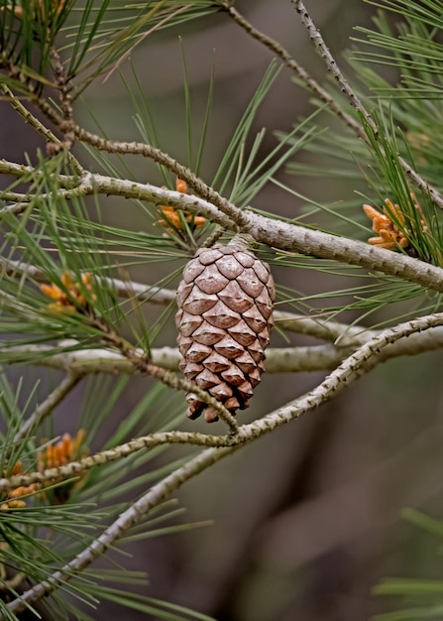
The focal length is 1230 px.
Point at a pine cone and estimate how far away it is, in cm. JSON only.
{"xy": [223, 323], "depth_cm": 54.8}
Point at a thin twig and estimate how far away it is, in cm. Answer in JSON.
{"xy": [119, 527], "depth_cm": 64.1}
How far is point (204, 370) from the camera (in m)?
0.54
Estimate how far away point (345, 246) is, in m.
0.57
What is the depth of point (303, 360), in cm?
76.1
